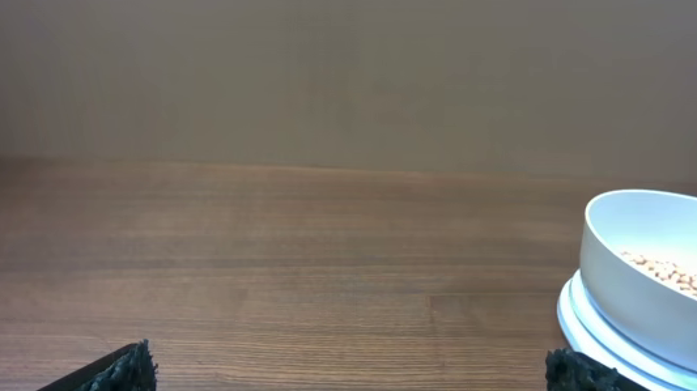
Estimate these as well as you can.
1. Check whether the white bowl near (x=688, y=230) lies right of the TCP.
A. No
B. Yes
B. Yes
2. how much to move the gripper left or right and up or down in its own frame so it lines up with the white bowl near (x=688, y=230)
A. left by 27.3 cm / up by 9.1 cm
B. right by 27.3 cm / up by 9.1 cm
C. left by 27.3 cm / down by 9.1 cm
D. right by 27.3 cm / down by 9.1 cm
D. right by 27.3 cm / down by 9.1 cm
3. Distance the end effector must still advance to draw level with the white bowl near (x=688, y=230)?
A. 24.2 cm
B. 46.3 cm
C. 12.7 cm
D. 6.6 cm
A. 24.2 cm
